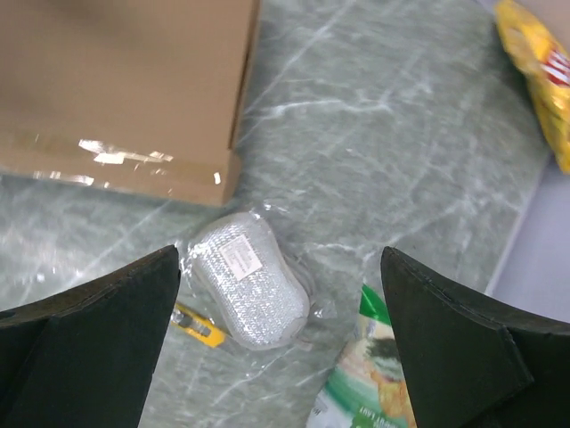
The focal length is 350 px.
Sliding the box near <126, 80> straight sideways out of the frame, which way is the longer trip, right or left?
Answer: Right.
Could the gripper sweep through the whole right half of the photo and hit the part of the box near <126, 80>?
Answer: No.
